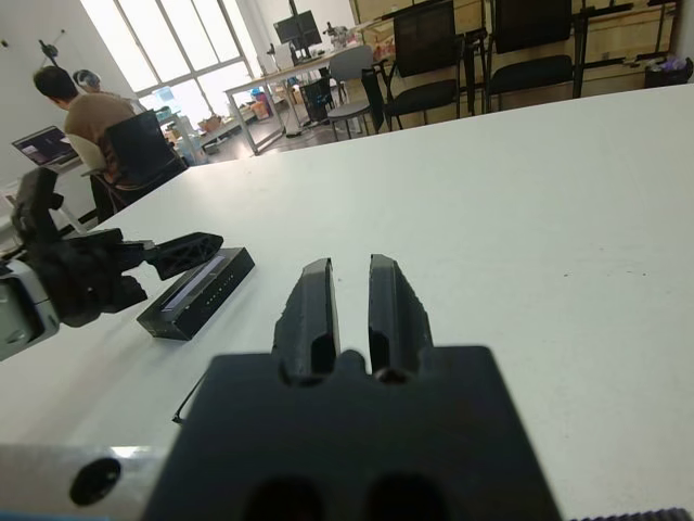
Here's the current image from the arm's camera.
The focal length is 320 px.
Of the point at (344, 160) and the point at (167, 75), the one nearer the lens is the point at (344, 160).
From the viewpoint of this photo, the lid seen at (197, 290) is 1.1 feet away.
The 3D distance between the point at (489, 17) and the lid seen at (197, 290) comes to 9.4 feet.
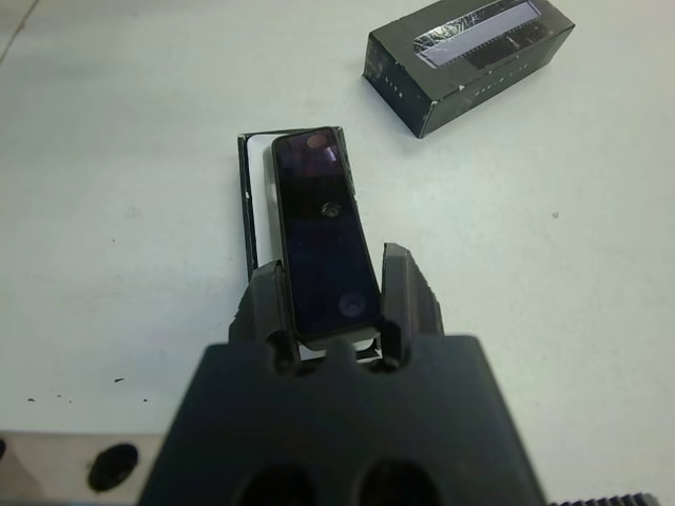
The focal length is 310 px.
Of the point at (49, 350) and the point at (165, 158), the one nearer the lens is the point at (49, 350).
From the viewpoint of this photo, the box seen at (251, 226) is 0.4 feet away.
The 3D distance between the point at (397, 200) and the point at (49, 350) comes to 0.6 feet.
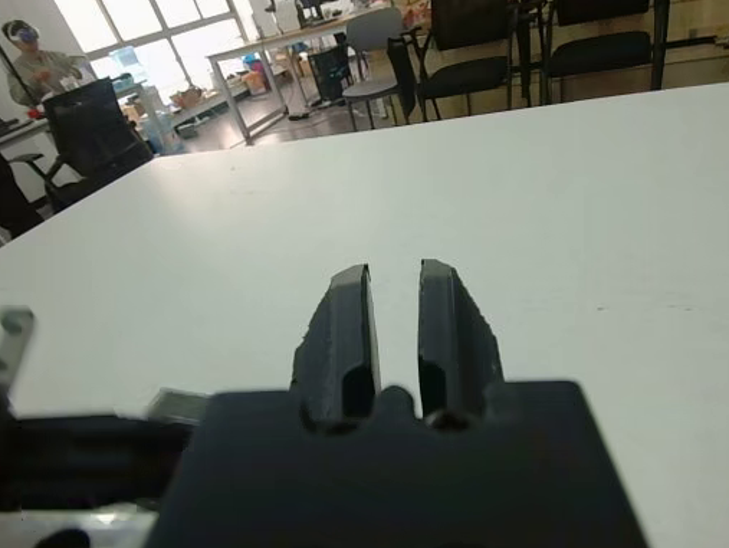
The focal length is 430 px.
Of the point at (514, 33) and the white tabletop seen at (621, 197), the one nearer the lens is the white tabletop seen at (621, 197).
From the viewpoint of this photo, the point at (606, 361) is 0.7 feet away.
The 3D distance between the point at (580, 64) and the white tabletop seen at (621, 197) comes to 7.1 feet.
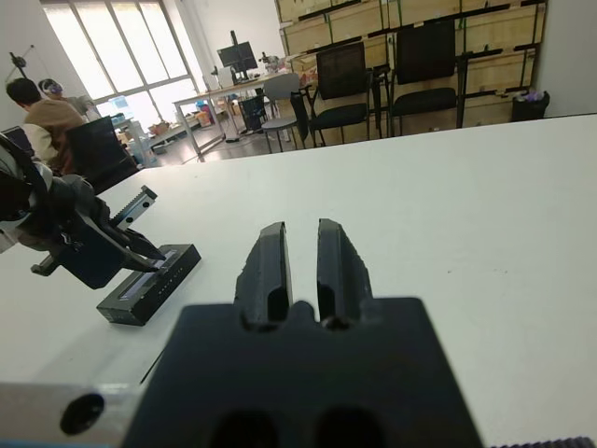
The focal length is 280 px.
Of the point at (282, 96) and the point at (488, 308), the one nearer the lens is the point at (488, 308).
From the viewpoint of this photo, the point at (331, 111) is 8.2 feet away.
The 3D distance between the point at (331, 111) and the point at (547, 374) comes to 8.6 feet.
